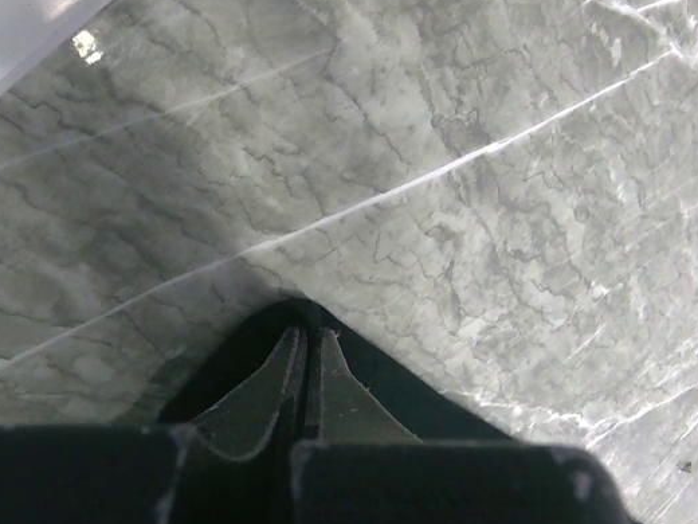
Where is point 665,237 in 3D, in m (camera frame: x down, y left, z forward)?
(-0.012, -0.150, 0.252)

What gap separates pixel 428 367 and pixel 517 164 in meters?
0.080

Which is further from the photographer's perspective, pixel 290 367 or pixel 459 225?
pixel 459 225

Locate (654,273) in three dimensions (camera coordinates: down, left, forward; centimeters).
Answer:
(0.6, -15.1, 26.1)

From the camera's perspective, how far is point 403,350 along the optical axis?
18.6cm

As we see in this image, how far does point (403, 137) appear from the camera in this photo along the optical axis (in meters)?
0.148

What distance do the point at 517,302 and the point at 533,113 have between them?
0.248 feet

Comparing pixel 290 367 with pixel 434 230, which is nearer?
pixel 290 367

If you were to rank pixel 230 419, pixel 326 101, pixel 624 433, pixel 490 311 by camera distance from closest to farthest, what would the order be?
pixel 230 419
pixel 326 101
pixel 490 311
pixel 624 433

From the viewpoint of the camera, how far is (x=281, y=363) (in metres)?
0.111

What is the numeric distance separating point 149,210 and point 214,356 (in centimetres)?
4.7

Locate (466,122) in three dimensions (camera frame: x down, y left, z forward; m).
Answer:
(-0.041, -0.035, 0.158)

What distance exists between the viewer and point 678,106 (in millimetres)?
212

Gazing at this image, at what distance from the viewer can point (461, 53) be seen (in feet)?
0.482

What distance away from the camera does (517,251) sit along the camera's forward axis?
19.7 centimetres

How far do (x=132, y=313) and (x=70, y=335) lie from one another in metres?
0.015

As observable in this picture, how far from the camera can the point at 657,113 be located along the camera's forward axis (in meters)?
0.207

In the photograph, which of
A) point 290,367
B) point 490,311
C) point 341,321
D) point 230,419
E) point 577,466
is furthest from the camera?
point 490,311

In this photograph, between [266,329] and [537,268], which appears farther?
[537,268]

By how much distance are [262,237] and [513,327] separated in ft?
0.406

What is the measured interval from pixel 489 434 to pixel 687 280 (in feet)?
0.470

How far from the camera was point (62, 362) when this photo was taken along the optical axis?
123mm

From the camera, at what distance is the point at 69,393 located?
12.7 cm
